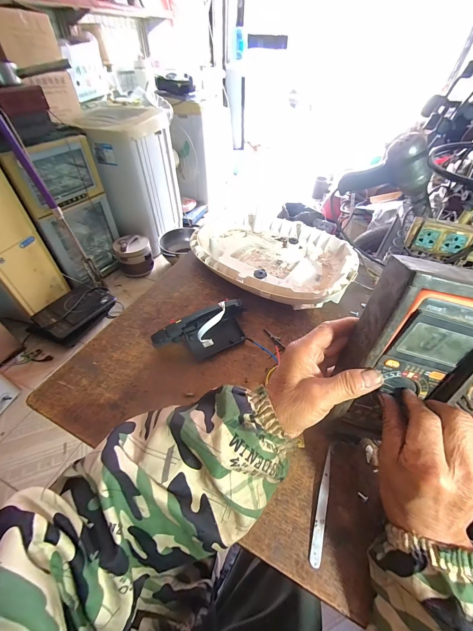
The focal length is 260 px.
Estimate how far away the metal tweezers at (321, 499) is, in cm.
30.7
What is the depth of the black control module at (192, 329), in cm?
43.3
